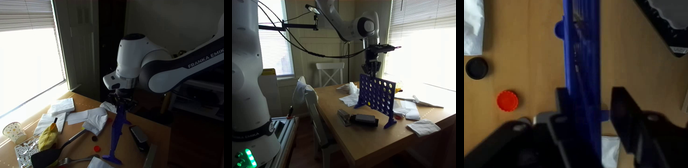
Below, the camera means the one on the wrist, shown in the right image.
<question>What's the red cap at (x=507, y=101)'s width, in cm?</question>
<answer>3.2 centimetres</answer>
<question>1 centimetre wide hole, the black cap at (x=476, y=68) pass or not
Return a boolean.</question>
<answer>False</answer>
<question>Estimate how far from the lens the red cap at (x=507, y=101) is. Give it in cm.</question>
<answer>40.7 centimetres</answer>
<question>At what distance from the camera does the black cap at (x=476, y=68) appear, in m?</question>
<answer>0.394 metres</answer>
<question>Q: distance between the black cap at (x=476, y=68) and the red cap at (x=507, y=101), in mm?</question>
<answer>62 millimetres</answer>
